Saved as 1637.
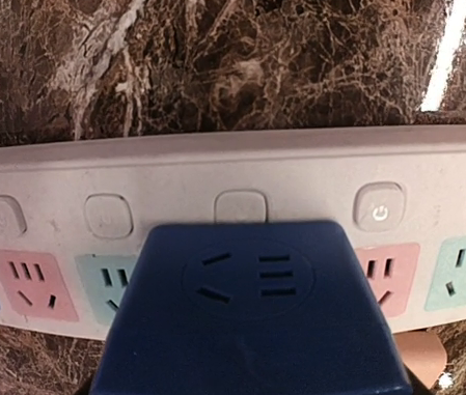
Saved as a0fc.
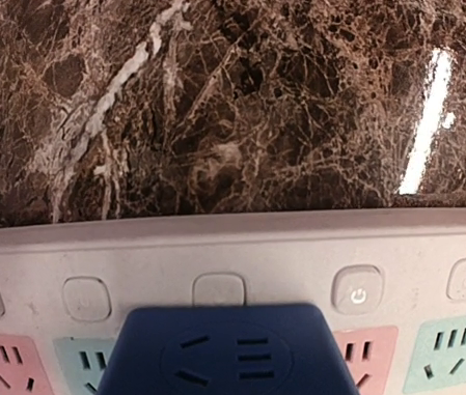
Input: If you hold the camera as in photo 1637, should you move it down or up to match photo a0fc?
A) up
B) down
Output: A
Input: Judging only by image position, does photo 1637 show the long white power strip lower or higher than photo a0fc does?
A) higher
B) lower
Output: A
